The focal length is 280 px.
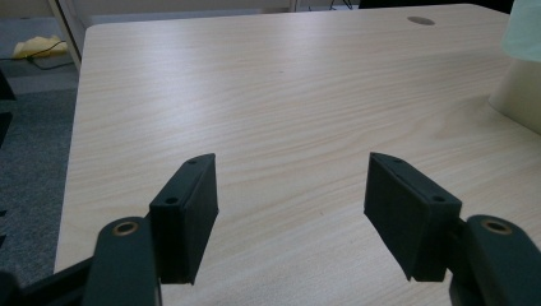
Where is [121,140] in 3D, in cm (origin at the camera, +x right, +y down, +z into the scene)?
(-11.4, -1.0, 21.2)

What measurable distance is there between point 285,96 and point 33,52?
194.8 centimetres

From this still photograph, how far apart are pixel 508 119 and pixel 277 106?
0.233 metres

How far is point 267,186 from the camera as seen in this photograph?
0.189m

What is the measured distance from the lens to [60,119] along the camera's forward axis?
120.2 centimetres

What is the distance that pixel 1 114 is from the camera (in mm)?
1198

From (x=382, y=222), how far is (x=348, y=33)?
1.335 ft

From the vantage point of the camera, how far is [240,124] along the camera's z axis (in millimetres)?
238

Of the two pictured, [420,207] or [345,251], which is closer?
[420,207]

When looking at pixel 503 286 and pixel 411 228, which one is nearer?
pixel 503 286

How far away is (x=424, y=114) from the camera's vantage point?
0.271m

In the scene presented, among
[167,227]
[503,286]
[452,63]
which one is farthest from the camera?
[452,63]

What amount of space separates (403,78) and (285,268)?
27.7 cm

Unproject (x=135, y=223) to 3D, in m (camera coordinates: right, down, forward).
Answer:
(-0.033, 0.017, 0.068)

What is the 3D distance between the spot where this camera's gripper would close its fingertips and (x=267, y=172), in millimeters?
86

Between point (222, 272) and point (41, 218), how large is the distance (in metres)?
0.987

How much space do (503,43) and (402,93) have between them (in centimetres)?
9.4

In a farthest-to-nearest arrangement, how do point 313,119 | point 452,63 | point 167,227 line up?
point 452,63, point 313,119, point 167,227

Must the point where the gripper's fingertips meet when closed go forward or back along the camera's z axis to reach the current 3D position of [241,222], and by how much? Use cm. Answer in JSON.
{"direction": "forward", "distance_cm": 5.3}

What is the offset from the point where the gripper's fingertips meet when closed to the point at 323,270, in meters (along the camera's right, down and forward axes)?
(0.019, 0.056, 0.035)

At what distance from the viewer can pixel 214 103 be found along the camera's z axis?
0.258 m

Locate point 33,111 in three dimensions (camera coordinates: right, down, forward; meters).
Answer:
(-1.059, -0.188, 1.229)

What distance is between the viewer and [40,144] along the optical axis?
1080 mm

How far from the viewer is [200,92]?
271 millimetres

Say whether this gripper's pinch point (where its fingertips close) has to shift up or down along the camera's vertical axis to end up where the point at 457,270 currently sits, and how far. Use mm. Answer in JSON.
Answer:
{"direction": "down", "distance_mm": 21}

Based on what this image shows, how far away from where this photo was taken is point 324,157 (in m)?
0.214

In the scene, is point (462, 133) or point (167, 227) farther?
point (462, 133)
